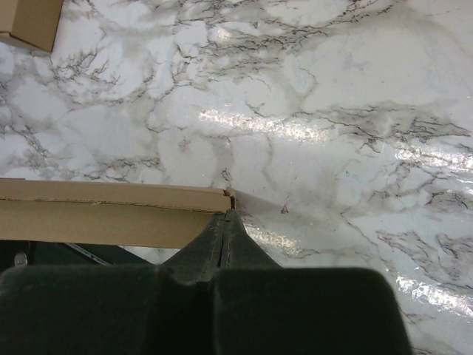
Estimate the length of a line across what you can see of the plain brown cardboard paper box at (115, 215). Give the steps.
Actual size: about 3.4 cm
Endpoints: (114, 244), (117, 183)
Size in the image = sqrt((117 - 114)^2 + (244 - 183)^2) = 61 px
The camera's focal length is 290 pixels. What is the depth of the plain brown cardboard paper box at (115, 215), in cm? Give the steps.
Depth = focal length * actual size / size in the image = 290 * 3.4 / 61 = 16.2 cm
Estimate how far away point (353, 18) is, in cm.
24.8
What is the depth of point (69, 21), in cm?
39.9
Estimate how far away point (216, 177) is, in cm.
29.9
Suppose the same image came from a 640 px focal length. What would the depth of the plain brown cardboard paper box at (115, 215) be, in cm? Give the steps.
Depth = focal length * actual size / size in the image = 640 * 3.4 / 61 = 35.7 cm
